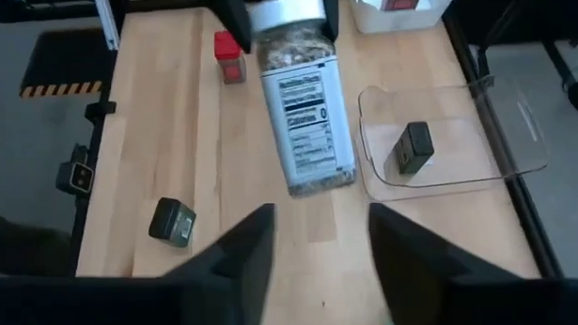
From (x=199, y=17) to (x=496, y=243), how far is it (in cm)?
75.2

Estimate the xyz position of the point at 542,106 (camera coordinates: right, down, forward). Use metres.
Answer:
(1.312, -0.289, 1.534)

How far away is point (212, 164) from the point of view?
21.71 inches

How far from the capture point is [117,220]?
1.692ft

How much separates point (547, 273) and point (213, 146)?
22.60 inches

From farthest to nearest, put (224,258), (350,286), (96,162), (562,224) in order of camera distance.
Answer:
(562,224)
(96,162)
(350,286)
(224,258)

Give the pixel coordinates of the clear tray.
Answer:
(517, 132)

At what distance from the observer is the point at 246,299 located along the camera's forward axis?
0.214 feet

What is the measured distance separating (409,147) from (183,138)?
1.317 feet

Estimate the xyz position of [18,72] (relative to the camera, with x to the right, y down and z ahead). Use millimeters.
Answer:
(-1513, -501, 1698)

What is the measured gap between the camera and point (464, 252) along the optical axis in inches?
2.67

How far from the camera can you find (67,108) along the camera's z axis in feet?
5.100

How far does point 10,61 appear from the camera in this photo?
1.744 meters

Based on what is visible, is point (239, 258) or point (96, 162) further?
point (96, 162)

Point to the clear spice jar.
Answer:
(301, 103)

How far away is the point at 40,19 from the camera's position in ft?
2.380

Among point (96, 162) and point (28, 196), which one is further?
point (28, 196)

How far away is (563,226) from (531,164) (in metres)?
1.219

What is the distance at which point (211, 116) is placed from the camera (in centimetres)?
59.4
